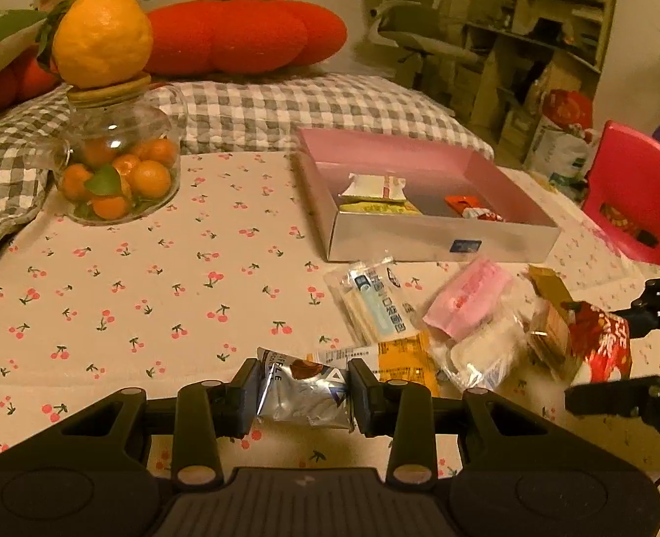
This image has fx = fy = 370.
Query: Depth-wise, how much farther is the spot at column 590, row 155 than the cherry-print tablecloth at pixel column 120, row 303?
Options: 83.4 inches | 47.4 inches
Result: 47.4 inches
Query: The orange-and-white packet at pixel column 400, row 367 is it farther from camera than the crinkled silver foil packet at pixel column 304, row 399?
Options: Yes | No
Result: Yes
Query: Does the white packet at pixel column 373, row 187 or the pink pouch at pixel column 469, row 298 sit farther from the camera?
Options: the white packet | the pink pouch
Result: the white packet
Query: Depth of the shallow rectangular box at pixel column 440, row 244 from the viewer?
Options: 8.0 inches | 12.1 inches
Result: 12.1 inches
Query: depth check: the grey checked quilt at pixel column 282, row 106 vs the large bumpy citrus at pixel column 103, row 40, which is farther
Options: the large bumpy citrus | the grey checked quilt
Result: the grey checked quilt
Query: Does the gap between the lens and the small red-and-orange packet at pixel column 474, row 207 exceed 7 inches?
Options: Yes | No
Result: Yes
